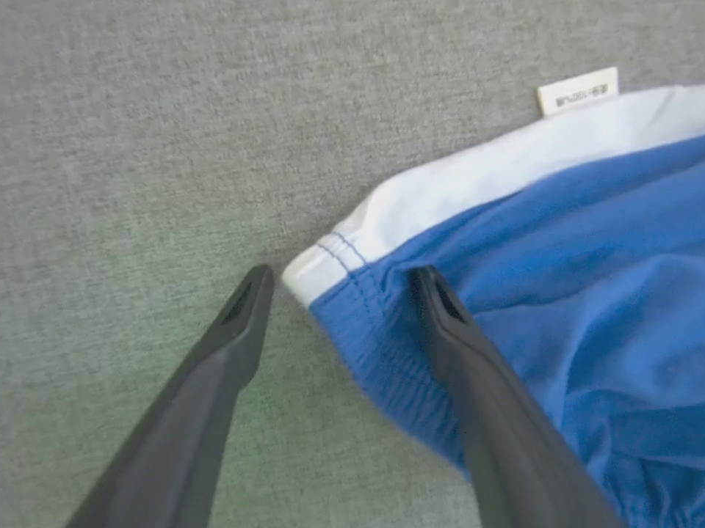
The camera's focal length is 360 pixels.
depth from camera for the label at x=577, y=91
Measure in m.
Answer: 0.104 meters
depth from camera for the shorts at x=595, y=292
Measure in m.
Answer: 0.102 meters
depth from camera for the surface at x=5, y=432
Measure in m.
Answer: 0.093 meters
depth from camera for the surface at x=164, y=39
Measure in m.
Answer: 0.088 meters
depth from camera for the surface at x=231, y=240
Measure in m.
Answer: 0.095 meters
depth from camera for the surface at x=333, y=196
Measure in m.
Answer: 0.097 meters
